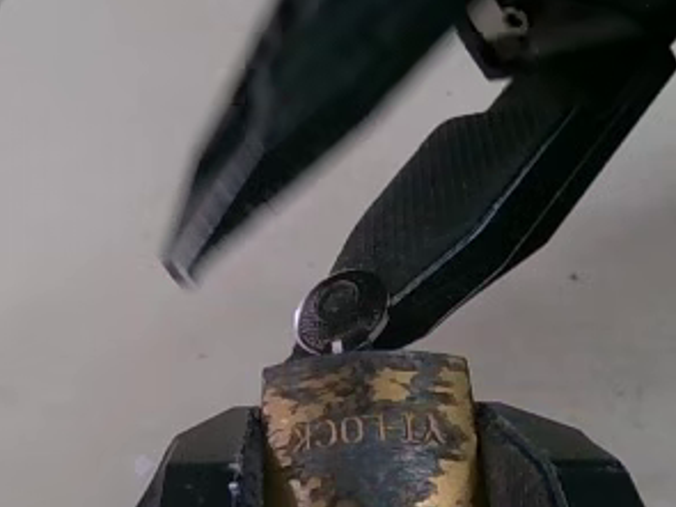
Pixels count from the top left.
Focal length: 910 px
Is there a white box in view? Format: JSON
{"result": false}
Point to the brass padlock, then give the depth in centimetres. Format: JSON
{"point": [370, 457], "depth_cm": 8.9}
